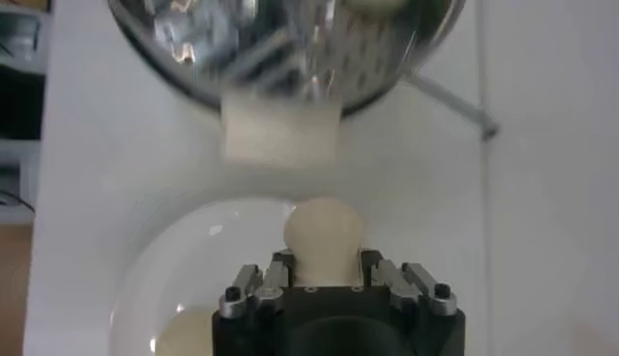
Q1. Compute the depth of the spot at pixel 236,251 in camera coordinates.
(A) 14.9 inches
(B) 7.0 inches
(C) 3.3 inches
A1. A

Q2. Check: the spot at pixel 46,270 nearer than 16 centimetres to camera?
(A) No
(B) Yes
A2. A

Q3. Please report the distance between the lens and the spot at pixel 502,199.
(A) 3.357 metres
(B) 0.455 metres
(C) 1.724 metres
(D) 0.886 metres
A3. B

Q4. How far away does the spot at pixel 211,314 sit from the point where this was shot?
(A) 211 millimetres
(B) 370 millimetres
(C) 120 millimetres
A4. B

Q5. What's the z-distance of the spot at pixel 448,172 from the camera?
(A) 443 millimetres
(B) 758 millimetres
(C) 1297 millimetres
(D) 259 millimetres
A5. A

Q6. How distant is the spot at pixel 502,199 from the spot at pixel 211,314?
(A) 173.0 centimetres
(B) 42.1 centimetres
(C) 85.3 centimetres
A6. B

